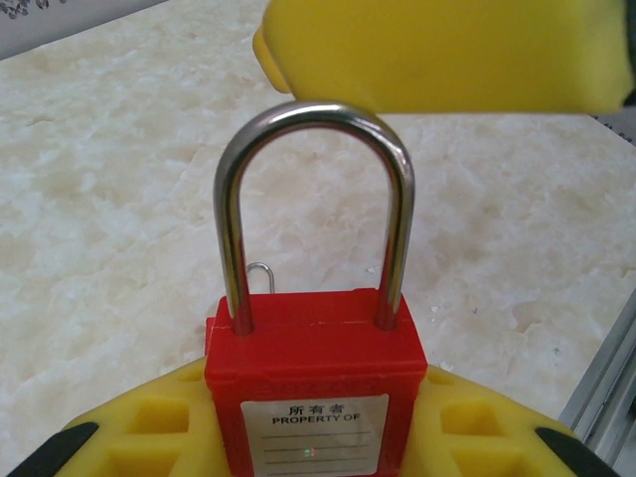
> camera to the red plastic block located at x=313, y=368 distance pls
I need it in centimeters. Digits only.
6.8
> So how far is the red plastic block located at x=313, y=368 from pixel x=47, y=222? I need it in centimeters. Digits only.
40.5
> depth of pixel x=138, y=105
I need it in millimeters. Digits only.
461
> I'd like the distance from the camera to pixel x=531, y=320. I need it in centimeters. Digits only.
39.7
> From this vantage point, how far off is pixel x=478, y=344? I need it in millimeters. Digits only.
377
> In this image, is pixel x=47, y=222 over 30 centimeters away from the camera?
Yes.
